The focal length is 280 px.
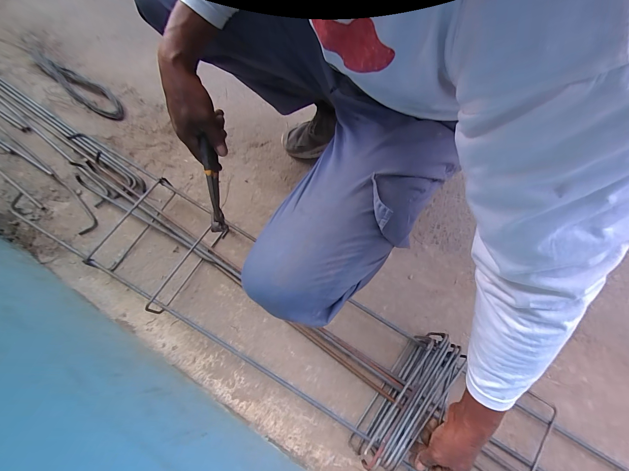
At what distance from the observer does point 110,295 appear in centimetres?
63.1

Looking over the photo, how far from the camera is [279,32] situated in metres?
0.45

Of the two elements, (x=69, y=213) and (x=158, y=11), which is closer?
(x=158, y=11)

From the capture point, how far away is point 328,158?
0.42 m

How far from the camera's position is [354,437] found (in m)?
0.54

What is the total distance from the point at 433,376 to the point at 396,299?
0.17m

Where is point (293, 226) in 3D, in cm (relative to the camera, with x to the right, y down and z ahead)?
(-2.7, -1.2, 35.2)

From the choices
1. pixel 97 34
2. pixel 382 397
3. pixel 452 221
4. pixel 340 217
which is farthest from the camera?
pixel 97 34

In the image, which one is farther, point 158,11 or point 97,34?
point 97,34

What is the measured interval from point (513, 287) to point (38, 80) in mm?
1236

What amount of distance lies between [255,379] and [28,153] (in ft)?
2.71

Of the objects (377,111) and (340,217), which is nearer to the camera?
(340,217)

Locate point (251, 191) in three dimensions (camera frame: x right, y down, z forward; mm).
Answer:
(-168, -117, 743)

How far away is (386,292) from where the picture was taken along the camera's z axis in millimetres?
643

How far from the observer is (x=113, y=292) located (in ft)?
2.09

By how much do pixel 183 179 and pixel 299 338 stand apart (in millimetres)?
521

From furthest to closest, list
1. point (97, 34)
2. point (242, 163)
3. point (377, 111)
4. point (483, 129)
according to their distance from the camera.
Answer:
1. point (97, 34)
2. point (242, 163)
3. point (377, 111)
4. point (483, 129)

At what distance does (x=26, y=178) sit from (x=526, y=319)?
108.2 cm

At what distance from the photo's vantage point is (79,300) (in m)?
0.61

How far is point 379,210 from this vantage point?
1.111ft

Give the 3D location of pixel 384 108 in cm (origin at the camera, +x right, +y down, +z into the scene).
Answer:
(10.3, -18.7, 40.8)

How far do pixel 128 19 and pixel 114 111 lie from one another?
1.159 ft

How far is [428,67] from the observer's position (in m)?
0.22
